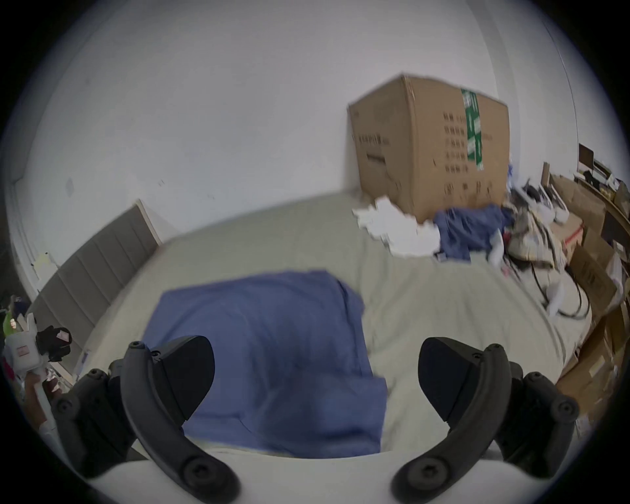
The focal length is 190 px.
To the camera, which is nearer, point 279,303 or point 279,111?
point 279,303

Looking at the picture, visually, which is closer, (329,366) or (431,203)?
(329,366)

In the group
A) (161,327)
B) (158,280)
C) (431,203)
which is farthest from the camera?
(158,280)

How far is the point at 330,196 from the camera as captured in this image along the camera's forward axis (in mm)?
1036

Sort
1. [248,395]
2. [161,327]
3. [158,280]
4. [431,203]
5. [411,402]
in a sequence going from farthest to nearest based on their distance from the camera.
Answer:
[158,280] > [431,203] > [161,327] > [248,395] > [411,402]

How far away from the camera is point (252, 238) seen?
2.514 feet

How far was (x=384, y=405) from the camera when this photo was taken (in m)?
0.20

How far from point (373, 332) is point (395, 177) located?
0.54 metres

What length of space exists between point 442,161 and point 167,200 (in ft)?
4.97

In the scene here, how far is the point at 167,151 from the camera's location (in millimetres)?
821

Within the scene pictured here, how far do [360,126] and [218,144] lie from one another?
787 mm

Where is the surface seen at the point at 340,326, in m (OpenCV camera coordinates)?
(0.051, 0.144, 0.344)

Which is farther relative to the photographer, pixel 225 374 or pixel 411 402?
pixel 225 374

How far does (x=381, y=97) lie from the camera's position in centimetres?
47.5

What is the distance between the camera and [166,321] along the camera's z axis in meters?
0.43

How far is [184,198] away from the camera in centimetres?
101.2

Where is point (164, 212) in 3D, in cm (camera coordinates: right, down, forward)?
(-107.4, -29.0, 103.4)

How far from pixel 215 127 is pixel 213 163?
0.22 meters

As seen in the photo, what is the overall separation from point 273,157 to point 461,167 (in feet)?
3.02

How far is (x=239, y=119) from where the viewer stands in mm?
810

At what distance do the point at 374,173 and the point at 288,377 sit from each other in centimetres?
85.0

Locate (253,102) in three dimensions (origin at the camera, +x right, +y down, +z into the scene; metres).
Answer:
(-0.336, -0.821, 0.766)

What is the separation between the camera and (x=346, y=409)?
21.0 centimetres
